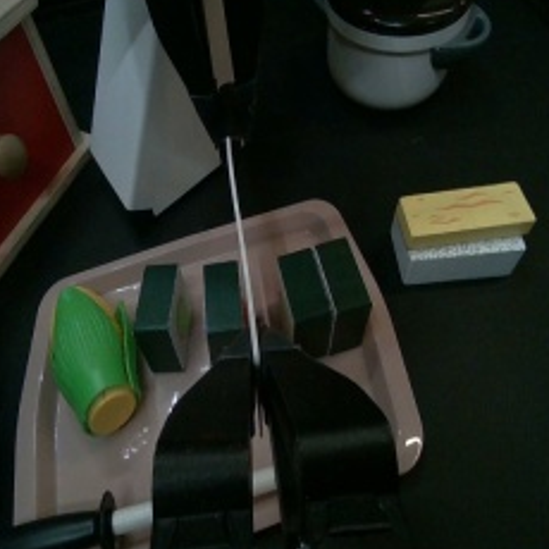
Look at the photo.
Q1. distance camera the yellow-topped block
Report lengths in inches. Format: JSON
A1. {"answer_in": 9.0}

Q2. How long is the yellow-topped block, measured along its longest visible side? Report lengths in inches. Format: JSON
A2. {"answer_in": 3.0}

